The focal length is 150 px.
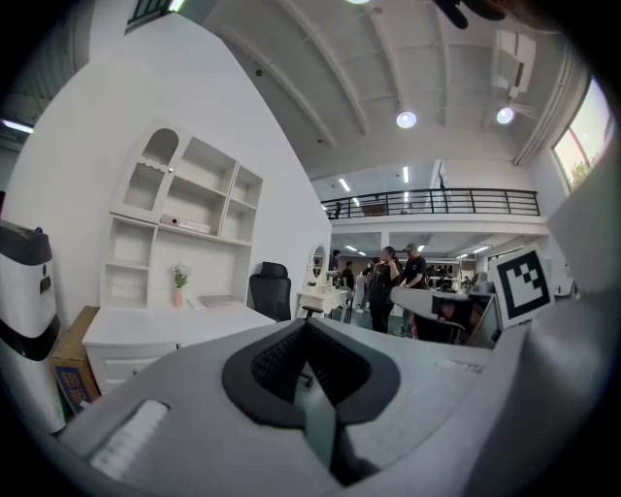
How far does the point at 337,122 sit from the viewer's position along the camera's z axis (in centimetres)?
460.4

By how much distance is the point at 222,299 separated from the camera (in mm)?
1035

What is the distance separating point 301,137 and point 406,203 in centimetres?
464.4

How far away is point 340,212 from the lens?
17.952 ft

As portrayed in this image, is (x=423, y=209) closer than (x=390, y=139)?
Yes

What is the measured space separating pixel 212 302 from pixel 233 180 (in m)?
0.945

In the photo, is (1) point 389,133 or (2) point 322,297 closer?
(2) point 322,297

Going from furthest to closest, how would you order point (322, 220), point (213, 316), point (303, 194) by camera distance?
point (322, 220) > point (303, 194) > point (213, 316)

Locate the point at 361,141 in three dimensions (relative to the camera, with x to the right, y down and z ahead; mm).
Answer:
(2168, -4197, 4938)

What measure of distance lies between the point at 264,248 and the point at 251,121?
151.4cm

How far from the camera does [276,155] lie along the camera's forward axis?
1.708 m

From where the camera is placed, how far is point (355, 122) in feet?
14.713

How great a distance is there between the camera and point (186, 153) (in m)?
0.870

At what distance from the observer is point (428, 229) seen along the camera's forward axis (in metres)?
3.267

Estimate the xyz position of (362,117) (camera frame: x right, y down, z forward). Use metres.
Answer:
(2.017, -4.690, 4.159)

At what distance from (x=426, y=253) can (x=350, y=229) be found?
361.4 cm

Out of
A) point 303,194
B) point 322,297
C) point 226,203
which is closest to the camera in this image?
point 226,203

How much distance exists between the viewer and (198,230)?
831mm

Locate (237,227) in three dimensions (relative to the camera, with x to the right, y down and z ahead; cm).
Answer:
(-67.3, -17.6, 132.5)

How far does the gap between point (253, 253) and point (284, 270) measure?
402mm

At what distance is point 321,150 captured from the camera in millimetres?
5823

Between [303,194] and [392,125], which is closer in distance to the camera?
[303,194]

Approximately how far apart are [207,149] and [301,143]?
18.949 ft
